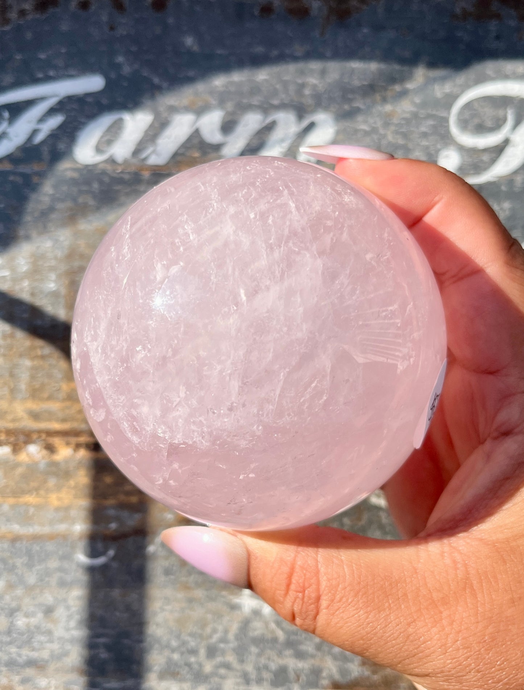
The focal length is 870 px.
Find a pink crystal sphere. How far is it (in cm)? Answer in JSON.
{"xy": [257, 341], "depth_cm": 16.6}
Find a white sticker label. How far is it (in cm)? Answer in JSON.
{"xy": [429, 408], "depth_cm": 19.2}
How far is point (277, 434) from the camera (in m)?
0.17
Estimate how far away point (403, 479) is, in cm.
25.7
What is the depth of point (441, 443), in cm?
25.4
